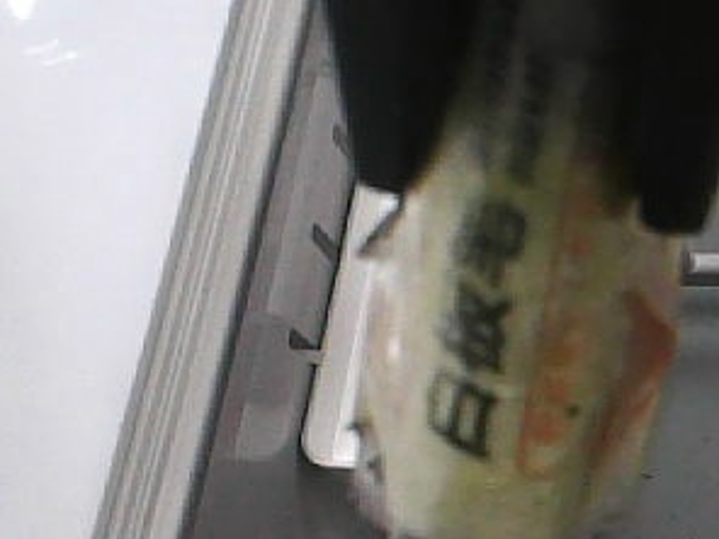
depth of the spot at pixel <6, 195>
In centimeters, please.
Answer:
approx. 26.4 centimeters
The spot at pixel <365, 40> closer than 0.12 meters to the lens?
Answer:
yes
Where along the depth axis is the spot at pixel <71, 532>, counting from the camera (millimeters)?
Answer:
approx. 251 millimeters
